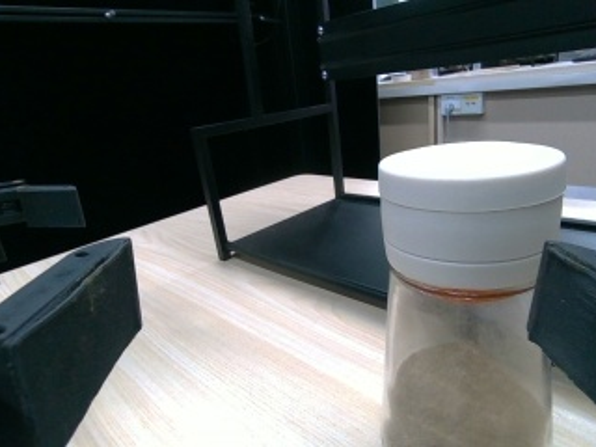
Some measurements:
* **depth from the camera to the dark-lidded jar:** Can't see any dark-lidded jar
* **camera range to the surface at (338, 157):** 49.0 cm
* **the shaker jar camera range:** 12.1 cm
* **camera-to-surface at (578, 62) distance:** 139.1 cm
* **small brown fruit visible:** No
